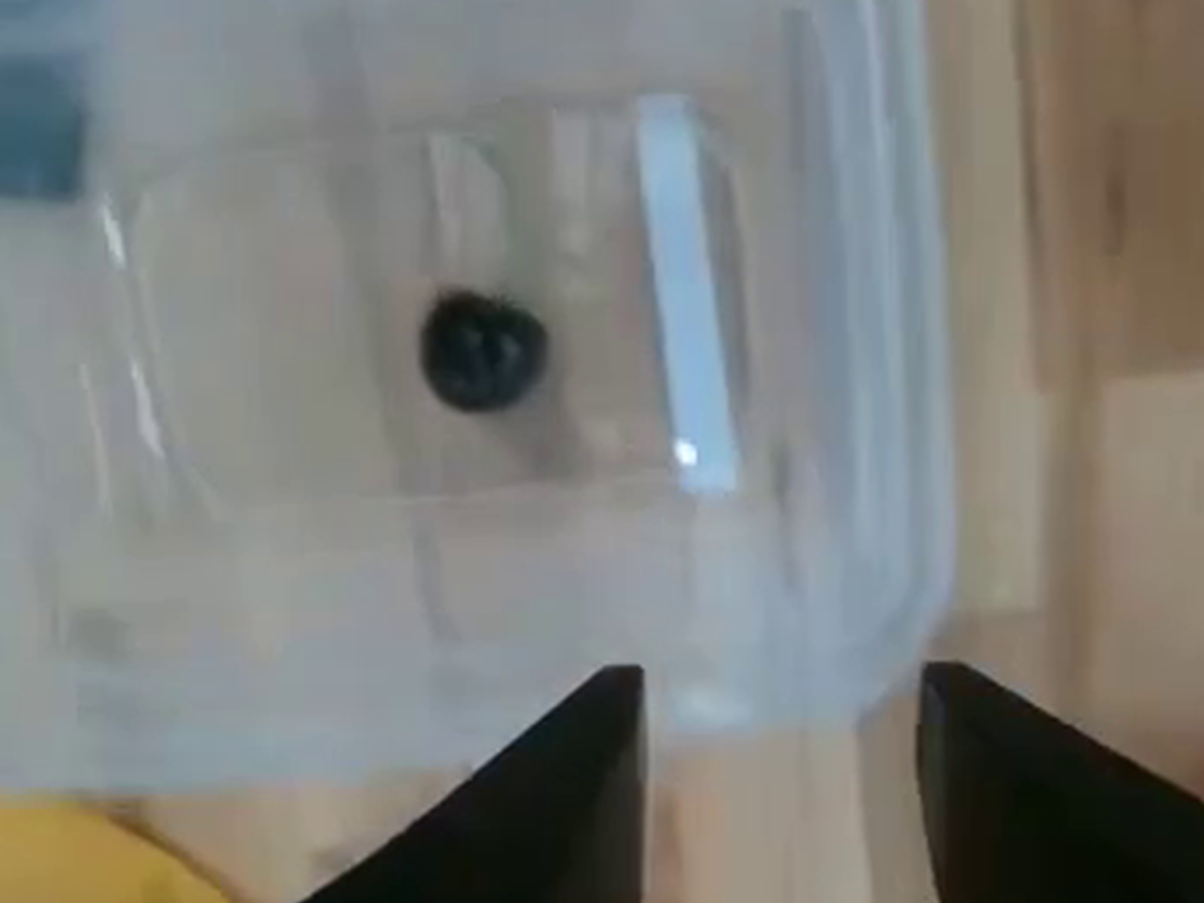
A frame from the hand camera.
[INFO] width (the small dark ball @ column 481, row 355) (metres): 0.025
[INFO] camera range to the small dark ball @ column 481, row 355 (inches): 9.1
